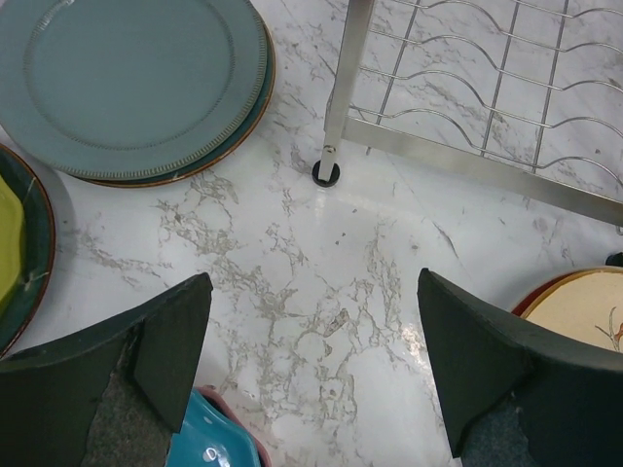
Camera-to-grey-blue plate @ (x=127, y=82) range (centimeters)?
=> 31.5 cm
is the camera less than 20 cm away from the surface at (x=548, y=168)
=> Nope
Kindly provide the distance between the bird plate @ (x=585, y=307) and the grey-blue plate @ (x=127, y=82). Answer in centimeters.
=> 39.9 cm
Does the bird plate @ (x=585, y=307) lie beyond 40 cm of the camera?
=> Nope
